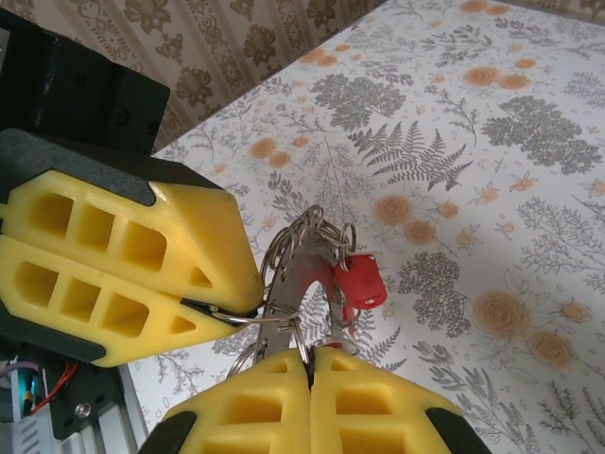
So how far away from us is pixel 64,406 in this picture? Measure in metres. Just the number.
0.366
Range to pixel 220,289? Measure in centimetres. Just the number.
9.2
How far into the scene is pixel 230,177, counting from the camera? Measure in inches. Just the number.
19.9
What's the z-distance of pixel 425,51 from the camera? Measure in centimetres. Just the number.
54.6
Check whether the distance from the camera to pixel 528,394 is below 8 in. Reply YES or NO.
NO
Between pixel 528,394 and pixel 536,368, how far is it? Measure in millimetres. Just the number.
21
